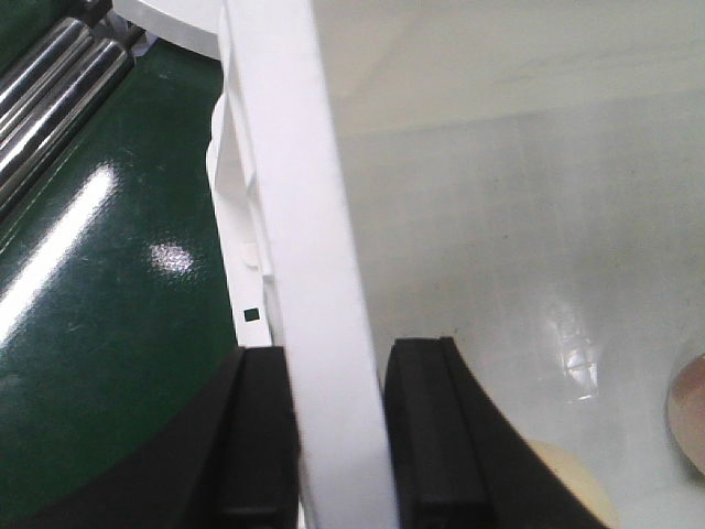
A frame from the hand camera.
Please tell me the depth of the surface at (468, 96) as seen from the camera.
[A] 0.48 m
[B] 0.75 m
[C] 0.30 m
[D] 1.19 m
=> C
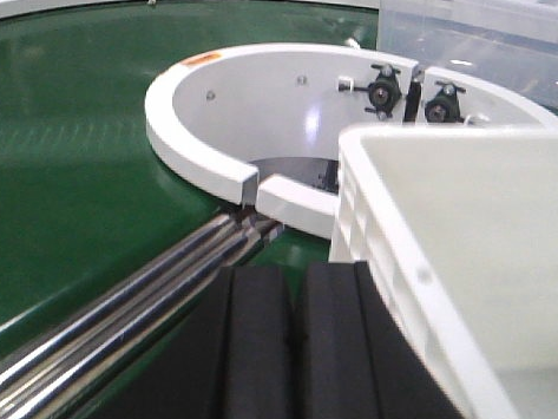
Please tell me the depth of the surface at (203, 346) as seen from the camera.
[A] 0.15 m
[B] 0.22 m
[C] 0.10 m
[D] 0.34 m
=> C
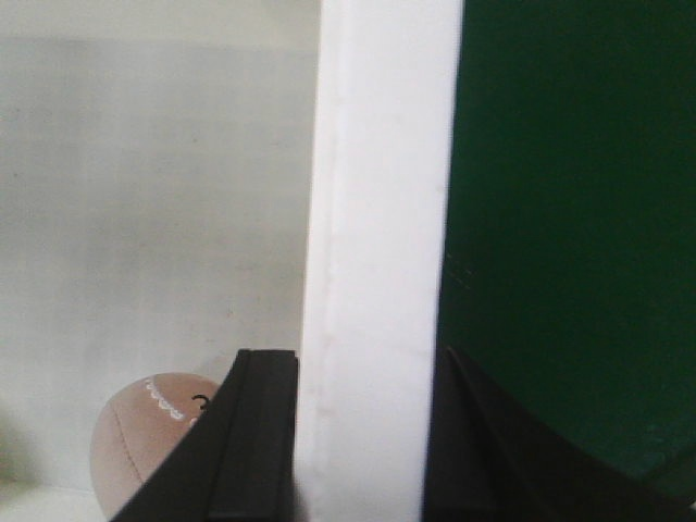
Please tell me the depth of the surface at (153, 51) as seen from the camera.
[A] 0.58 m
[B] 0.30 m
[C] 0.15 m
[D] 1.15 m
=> B
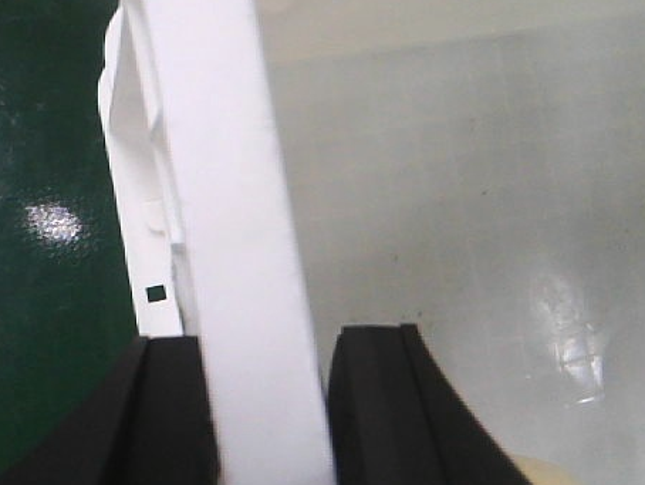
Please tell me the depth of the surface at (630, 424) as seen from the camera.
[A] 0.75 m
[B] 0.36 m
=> B
